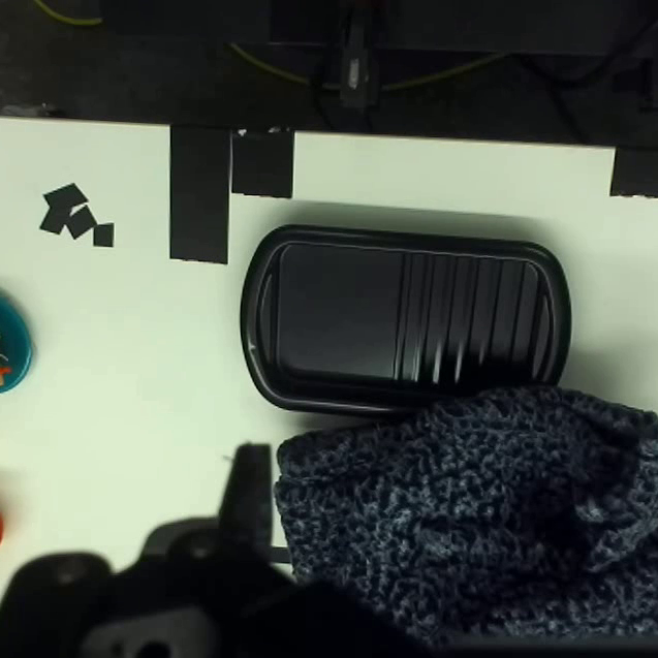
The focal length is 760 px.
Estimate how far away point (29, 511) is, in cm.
76.1
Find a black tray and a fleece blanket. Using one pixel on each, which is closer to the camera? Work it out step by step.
Black tray: pixel (333, 310), depth ≈ 62.5 cm
Fleece blanket: pixel (498, 536), depth ≈ 54.9 cm
Depths: 54.9 < 62.5
Answer: fleece blanket
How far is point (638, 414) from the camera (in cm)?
53.5
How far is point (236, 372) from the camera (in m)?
0.671
